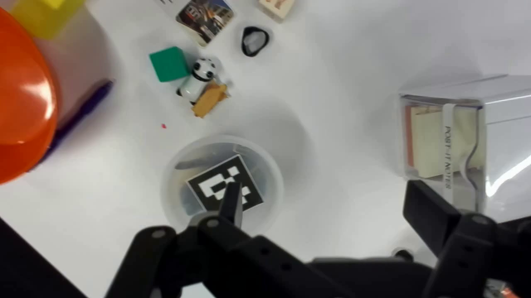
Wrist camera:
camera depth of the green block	12.4 in
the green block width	1.3 in
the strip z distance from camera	11.1 in
